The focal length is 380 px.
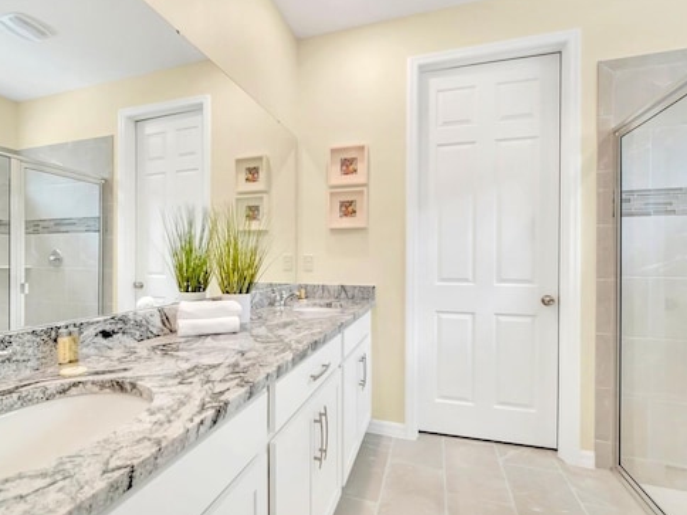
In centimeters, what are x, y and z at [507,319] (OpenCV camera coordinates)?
(95, 37, 237)

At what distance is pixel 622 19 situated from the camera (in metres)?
2.20

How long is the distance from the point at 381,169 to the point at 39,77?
1852mm

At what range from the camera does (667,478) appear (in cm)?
178

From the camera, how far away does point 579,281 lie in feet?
7.24

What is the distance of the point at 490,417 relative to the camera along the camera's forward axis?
237cm

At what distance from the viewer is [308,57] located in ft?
8.57

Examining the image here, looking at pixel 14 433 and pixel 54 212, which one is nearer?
pixel 14 433

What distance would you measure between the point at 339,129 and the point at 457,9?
95 centimetres

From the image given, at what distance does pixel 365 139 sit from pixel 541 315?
1.48 meters

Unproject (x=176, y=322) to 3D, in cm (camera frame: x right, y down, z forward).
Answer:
(-62, 24, 135)

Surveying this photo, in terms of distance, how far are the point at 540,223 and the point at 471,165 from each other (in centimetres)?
51

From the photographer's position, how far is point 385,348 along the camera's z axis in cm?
244

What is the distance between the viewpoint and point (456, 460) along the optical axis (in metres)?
2.14

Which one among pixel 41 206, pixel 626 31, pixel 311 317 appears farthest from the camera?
pixel 626 31

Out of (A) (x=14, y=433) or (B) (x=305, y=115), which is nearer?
(A) (x=14, y=433)

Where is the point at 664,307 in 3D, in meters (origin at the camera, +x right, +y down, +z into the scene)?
(1.45, 0.23, 1.92)

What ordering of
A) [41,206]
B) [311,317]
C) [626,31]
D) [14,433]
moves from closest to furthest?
[14,433]
[41,206]
[311,317]
[626,31]

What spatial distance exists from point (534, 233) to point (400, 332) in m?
0.95

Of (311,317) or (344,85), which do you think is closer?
(311,317)

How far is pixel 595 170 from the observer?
2.20m

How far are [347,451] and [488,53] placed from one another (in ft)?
7.51

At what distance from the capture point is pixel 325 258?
2532 millimetres
